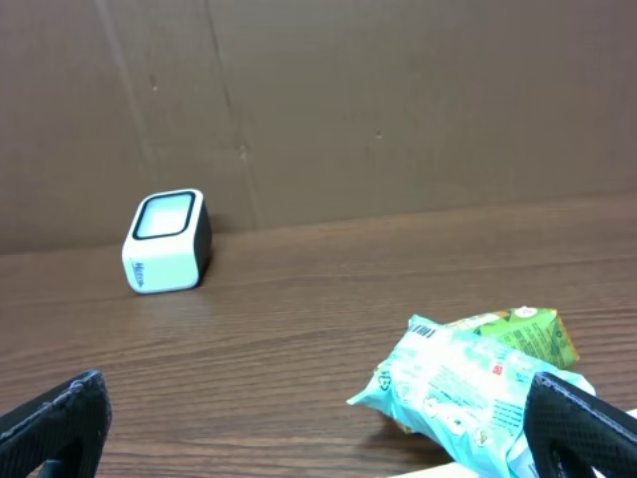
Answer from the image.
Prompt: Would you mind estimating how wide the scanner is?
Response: 11.0 cm

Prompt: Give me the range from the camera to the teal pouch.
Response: 24.8 cm

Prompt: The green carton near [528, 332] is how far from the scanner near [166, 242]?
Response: 39.4 cm

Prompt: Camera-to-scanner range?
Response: 51.1 cm

